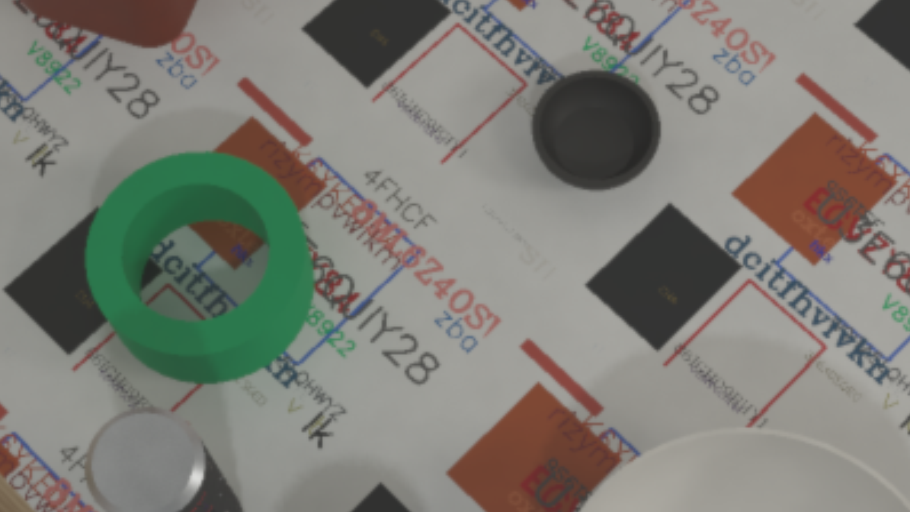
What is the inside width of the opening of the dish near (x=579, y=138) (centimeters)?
6.2 centimetres.
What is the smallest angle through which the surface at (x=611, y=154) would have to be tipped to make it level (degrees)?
0°.
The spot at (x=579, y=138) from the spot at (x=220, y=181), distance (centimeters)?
20.1 centimetres.
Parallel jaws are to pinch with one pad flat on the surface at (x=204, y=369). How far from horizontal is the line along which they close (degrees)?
0°.
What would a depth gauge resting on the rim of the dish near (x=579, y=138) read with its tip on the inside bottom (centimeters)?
1.8 centimetres.
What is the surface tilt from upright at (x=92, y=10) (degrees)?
0°.
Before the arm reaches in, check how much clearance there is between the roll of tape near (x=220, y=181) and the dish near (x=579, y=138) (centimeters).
13.4 centimetres.
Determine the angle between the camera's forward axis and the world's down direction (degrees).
22°.
